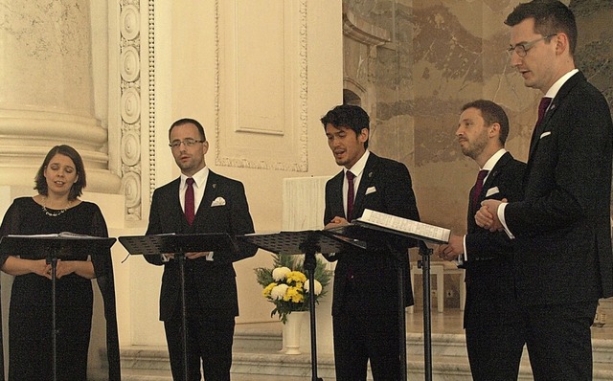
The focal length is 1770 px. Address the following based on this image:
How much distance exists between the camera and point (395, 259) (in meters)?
7.94

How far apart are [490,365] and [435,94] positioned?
15.2m

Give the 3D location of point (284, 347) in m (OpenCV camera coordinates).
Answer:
(-0.16, 1.13, 12.79)

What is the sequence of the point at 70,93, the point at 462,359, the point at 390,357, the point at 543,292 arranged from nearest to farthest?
the point at 543,292, the point at 390,357, the point at 462,359, the point at 70,93

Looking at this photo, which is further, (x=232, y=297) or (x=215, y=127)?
(x=215, y=127)

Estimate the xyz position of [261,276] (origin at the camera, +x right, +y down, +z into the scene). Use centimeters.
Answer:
(-34, 64, 1316)

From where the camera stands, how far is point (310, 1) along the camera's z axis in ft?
56.1

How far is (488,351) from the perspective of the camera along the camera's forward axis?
25.7 feet

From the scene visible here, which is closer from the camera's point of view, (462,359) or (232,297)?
(232,297)

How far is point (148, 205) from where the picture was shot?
15.1m

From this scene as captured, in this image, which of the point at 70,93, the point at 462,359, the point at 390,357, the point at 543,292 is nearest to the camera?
the point at 543,292

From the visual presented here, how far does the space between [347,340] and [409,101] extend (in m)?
14.3

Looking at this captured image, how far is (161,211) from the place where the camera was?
32.8 ft

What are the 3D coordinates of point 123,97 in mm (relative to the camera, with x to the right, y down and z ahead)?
(-1587, -808, 15354)

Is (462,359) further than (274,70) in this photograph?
No

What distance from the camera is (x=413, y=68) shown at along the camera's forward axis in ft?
75.8

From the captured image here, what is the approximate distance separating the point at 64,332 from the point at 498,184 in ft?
11.2

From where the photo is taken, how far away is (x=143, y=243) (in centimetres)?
891

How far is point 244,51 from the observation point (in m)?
16.1

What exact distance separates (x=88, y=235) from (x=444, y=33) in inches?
541

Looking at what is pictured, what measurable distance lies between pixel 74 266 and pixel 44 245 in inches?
46.3

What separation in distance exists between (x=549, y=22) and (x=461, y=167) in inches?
624

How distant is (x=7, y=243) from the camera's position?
8.89 meters
